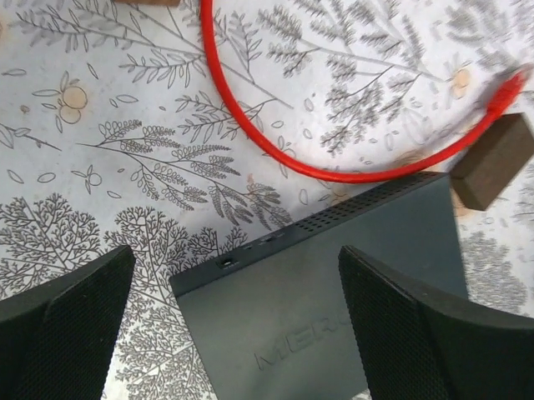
What depth would a depth sensor at the camera report for the wooden block at column 497, row 156? Answer: 8.5 inches.
Left of the end effector or right of it, where's the wooden block at column 497, row 156? Answer: Right.
